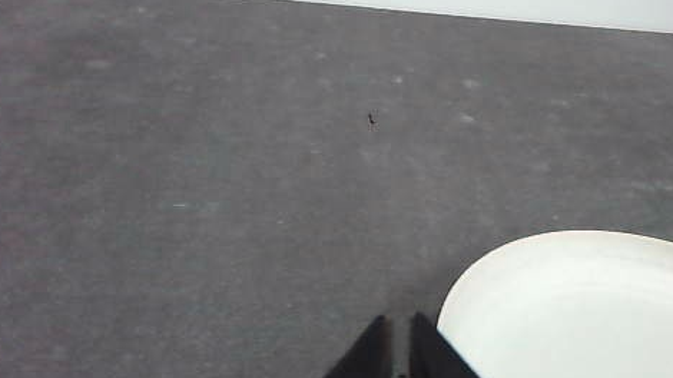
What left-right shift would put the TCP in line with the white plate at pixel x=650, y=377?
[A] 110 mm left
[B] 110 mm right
B
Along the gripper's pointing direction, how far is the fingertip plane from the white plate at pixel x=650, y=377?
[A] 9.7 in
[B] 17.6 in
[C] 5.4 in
C
